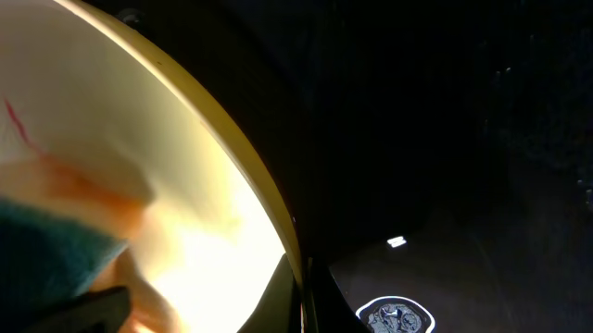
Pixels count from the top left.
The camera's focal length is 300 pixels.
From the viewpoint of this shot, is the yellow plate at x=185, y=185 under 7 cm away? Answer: No
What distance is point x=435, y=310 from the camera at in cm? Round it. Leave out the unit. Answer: 9
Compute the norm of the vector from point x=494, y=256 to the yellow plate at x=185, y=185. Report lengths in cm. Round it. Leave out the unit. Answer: 9
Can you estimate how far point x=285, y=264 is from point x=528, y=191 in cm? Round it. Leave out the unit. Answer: 6
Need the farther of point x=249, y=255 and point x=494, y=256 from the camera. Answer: point x=249, y=255
